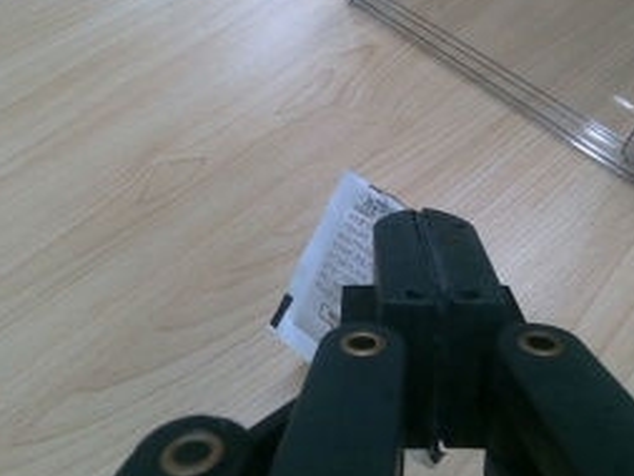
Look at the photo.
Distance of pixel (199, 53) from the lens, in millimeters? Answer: 266 millimeters.
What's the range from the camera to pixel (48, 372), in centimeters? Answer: 18.8 centimeters.
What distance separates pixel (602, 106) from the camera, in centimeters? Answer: 22.9 centimeters.
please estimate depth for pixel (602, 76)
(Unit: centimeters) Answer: 23.9 centimeters.
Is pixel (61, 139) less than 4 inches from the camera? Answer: No.
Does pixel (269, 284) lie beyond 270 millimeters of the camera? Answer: No.
